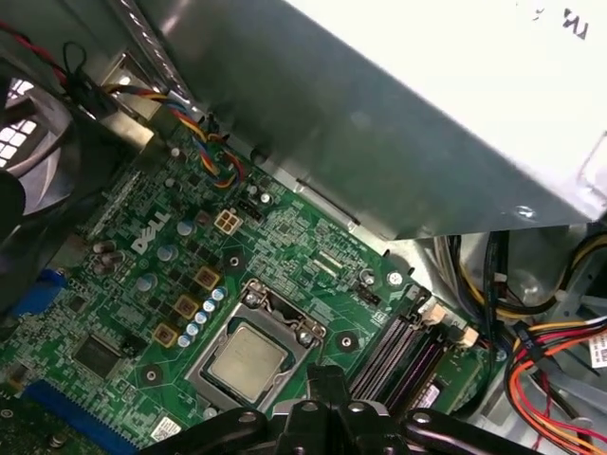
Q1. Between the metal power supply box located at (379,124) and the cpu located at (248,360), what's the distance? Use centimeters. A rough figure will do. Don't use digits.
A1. fifteen centimetres

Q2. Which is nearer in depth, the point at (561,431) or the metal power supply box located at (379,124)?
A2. the metal power supply box located at (379,124)

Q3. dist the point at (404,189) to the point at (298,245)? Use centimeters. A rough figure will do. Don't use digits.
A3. ten centimetres

